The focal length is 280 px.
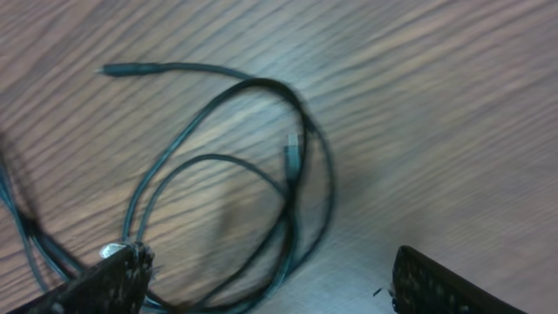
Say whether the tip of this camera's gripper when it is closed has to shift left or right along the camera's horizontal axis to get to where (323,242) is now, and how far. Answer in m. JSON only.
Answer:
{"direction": "right", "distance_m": 0.031}

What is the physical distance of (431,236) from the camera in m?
0.18

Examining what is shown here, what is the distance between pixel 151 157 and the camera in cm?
19.0

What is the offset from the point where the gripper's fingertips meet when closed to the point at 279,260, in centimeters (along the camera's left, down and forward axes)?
(-0.2, 3.5, 9.3)

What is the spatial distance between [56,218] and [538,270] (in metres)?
0.32

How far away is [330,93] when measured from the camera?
17.8 centimetres

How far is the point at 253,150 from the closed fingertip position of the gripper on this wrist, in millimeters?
98

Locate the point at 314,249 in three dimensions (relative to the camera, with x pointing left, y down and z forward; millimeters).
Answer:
(-25, 61, 185)

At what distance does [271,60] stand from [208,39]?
0.142 feet

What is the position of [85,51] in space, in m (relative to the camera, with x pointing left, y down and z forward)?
(0.129, -0.071, 0.189)

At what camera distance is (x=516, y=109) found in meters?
0.17

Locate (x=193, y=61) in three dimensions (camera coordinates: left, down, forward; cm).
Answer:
(5.4, -6.1, 18.4)

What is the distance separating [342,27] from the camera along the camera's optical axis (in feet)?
0.57

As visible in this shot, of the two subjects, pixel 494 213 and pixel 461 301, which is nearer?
pixel 461 301

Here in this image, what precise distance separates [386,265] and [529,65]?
0.15 m

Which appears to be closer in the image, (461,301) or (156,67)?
(461,301)

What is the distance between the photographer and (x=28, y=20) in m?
0.19

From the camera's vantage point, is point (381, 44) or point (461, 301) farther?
point (381, 44)

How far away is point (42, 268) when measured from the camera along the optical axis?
0.659 feet

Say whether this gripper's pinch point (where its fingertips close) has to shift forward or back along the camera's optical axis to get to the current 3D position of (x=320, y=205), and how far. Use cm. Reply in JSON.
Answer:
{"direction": "forward", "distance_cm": 8.8}

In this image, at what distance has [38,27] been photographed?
191 mm

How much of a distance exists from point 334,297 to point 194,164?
12.8 cm

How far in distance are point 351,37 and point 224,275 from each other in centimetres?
17.5

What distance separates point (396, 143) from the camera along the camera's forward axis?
17.7 centimetres

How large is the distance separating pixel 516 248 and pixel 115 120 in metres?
0.27
